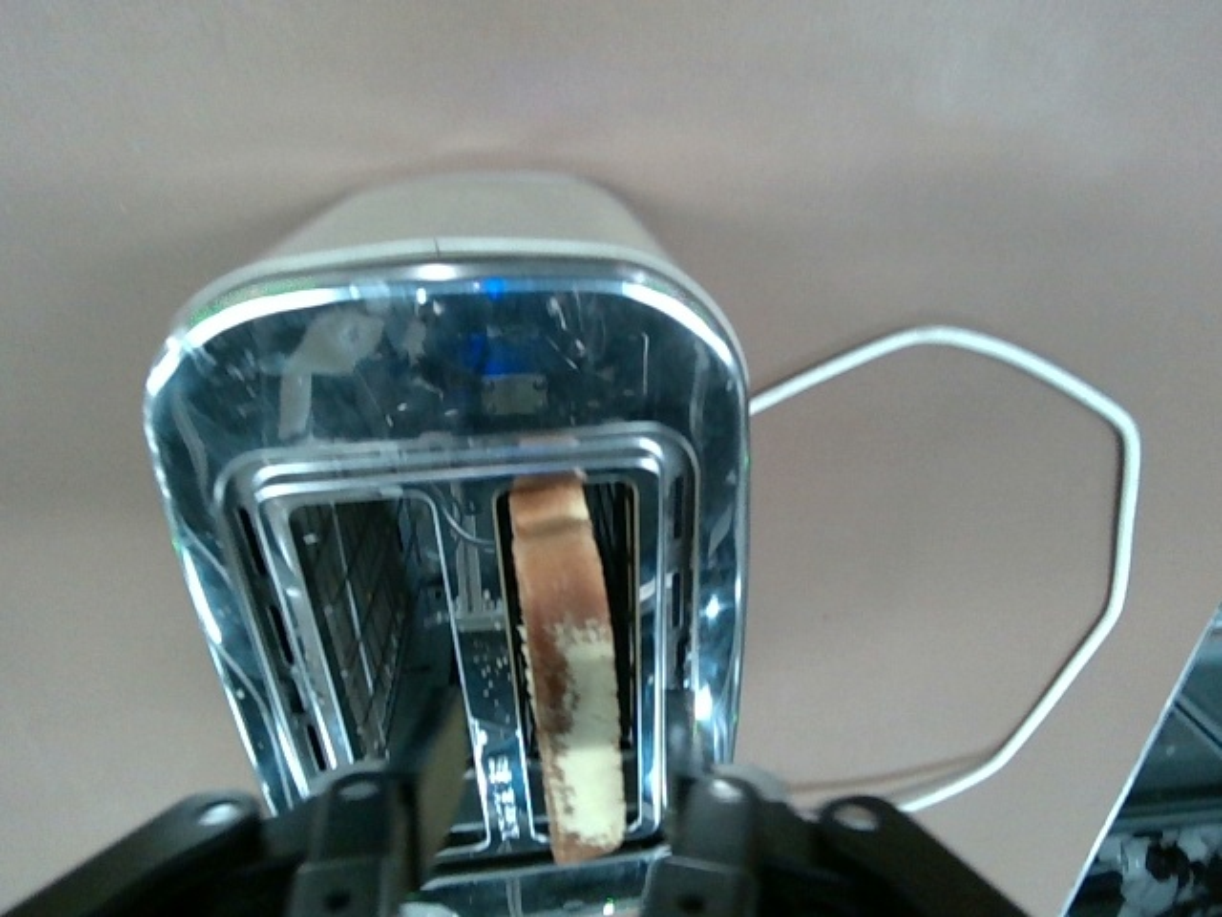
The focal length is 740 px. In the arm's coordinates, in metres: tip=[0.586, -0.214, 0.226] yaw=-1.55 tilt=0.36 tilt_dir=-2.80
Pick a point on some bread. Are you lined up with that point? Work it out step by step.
Bread: pixel (562, 593)
Going straight down, the gripper lands at: (562, 681)
Error right in the picture ≈ 0.000 m
Error up in the picture ≈ 0.021 m
Picture right, in the arm's axes = (cos(yaw), sin(yaw)) = (cos(-1.55), sin(-1.55)) = (0.021, -1.000)
Picture up, in the arm's axes = (-sin(yaw), cos(yaw)) = (1.000, 0.021)
Move = error right × picture right + error up × picture up = 0.000 × (0.021, -1.000) + 0.021 × (1.000, 0.021) = (0.021, 0.000) m
New position = tip + move = (0.586, -0.214) + (0.021, 0.000) = (0.607, -0.214) m
Distance to move = √(0.021² + 0.000²) = 0.021 m
Lined up (within 0.02 m)? 0.021 ≥ 0.02, so no
